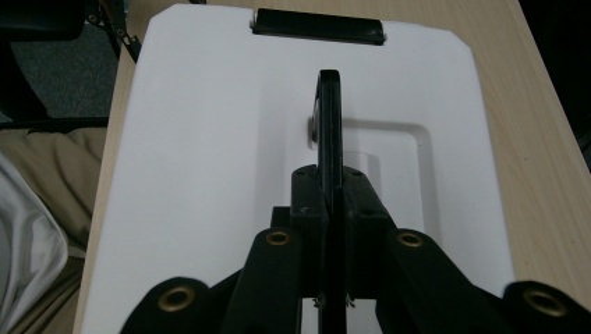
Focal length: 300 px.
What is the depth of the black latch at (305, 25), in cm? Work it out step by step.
Actual size ≈ 6.4 cm
Edge pixels: (254, 20), (383, 33)
Apparent size = √((383 - 254)² + (33 - 20)²) = 130 px
Distance from the camera = focal length · actual size / apparent size = 300 · 6.4 / 130 = 14.8 cm
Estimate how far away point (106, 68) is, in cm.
108.2
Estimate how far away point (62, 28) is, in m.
0.369
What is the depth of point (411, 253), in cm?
6.3
